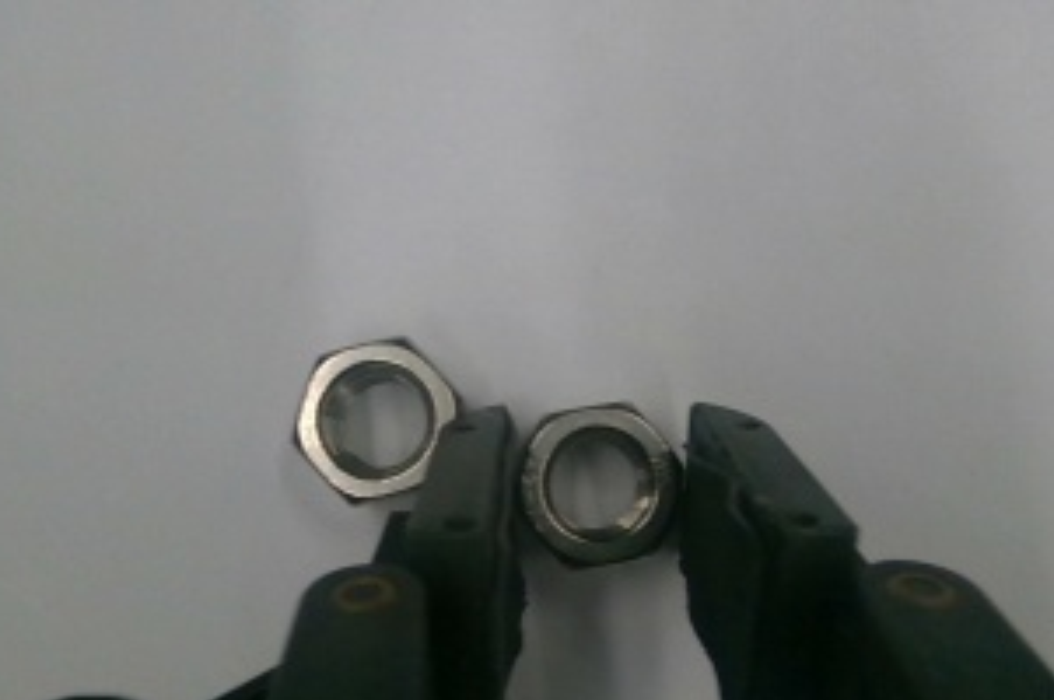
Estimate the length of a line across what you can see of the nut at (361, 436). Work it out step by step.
True size: about 2.1 cm
Edges: (336, 488), (408, 344)
Size in pixels = sqrt((408 - 336)^2 + (488 - 344)^2) = 161 px
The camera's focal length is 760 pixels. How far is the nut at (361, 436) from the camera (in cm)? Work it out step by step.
Distance = focal length * true size / size in pixels = 760 * 2.1 / 161 = 9.9 cm
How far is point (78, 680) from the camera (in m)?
0.11
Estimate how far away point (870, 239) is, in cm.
11.5
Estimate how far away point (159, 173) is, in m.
0.11
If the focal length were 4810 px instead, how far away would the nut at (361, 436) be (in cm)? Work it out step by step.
Distance = focal length * true size / size in pixels = 4810 * 2.1 / 161 = 62.7 cm
